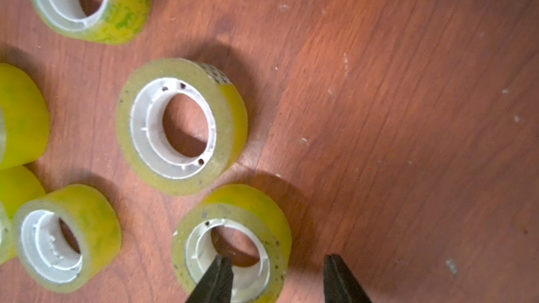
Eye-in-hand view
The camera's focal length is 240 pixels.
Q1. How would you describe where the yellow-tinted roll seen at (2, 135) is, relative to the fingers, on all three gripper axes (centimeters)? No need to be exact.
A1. It needs 12 cm left, 4 cm up and 3 cm forward.

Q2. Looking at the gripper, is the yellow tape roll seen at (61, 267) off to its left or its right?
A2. My answer: left.

